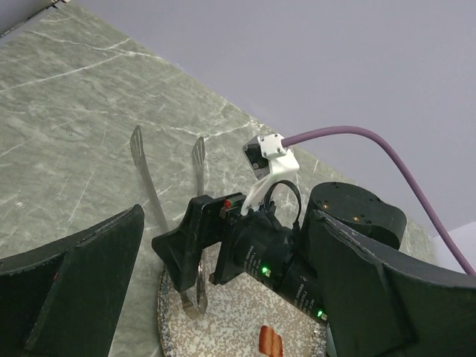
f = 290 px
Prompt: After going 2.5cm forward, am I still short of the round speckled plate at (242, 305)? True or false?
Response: true

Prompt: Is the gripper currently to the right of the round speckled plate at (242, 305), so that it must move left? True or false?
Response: false

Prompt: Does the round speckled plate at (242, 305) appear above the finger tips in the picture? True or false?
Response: false

